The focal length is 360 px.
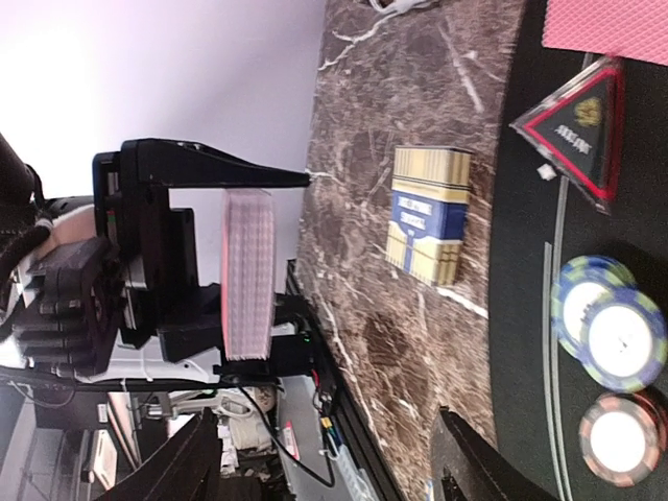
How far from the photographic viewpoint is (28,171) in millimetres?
149

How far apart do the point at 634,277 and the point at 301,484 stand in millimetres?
721

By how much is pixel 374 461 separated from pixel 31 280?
0.366 m

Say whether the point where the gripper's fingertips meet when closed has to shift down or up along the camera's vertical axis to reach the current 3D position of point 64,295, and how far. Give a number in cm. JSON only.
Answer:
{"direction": "up", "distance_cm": 4.0}

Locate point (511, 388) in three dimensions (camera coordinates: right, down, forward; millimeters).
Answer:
(106, 78, 173)

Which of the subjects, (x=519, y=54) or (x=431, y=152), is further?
(x=431, y=152)

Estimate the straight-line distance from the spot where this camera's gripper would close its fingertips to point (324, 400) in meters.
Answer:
0.396

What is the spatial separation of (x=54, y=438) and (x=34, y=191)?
4.852 meters

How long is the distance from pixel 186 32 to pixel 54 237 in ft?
1.602

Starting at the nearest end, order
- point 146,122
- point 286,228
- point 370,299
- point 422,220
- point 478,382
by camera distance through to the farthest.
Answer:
1. point 478,382
2. point 422,220
3. point 370,299
4. point 146,122
5. point 286,228

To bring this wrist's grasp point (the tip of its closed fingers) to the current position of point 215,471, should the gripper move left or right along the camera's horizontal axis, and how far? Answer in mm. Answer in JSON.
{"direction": "left", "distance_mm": 32}

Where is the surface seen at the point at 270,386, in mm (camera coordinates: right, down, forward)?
(-128, 323, 808)

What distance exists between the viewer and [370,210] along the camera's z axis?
1.148 feet

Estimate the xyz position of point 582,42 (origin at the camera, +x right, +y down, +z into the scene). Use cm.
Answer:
(12.0, -9.7, 11.6)

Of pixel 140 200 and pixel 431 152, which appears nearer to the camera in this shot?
pixel 140 200

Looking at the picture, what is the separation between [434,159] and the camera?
0.214m

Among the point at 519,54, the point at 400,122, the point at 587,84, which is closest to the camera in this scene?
the point at 587,84

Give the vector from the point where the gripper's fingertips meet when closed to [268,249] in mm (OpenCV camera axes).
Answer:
(-20, -52, 30)

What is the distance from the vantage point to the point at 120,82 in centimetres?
45.1

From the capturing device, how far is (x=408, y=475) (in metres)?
0.273

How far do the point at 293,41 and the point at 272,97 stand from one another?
0.328 ft

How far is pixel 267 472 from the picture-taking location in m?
2.587

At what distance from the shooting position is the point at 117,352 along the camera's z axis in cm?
37.9

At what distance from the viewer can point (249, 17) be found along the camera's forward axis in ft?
1.531

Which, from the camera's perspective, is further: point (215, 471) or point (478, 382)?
point (478, 382)

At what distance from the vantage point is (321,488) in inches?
19.56

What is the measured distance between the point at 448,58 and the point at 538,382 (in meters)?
0.216
